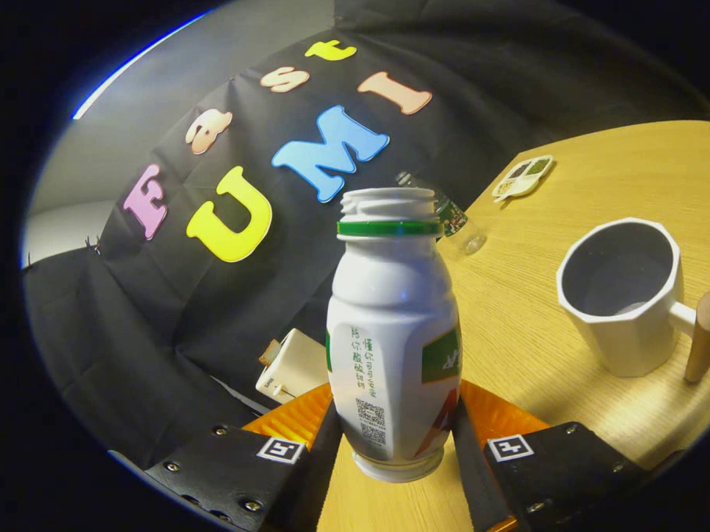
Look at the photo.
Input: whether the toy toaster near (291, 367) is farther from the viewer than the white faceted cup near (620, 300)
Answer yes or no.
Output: yes
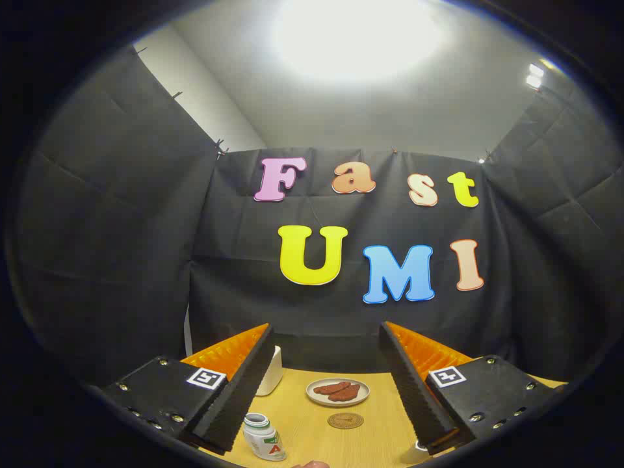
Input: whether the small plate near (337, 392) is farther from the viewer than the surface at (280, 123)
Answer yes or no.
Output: no
